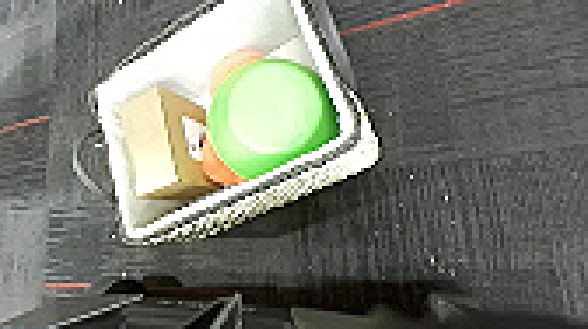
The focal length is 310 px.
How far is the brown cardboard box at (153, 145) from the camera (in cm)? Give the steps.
Real size ≈ 10.9 cm
Edge pixels: (129, 149), (198, 139)
Size in the image = √((198 - 129)² + (149 - 139)²) = 70 px
Depth = focal length · real size / size in the image = 310 · 10.9 / 70 = 48.3 cm
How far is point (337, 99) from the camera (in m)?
0.36
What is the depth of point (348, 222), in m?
0.50
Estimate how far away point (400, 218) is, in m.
0.47
